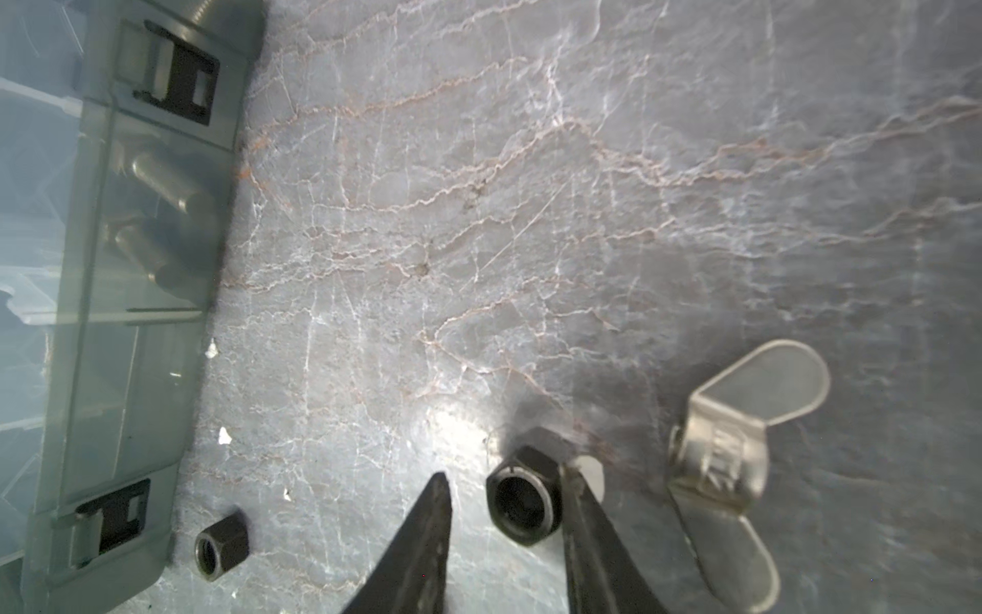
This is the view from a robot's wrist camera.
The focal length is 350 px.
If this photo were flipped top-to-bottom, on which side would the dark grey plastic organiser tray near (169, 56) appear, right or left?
left
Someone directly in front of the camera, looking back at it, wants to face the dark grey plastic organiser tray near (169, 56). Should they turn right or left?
right
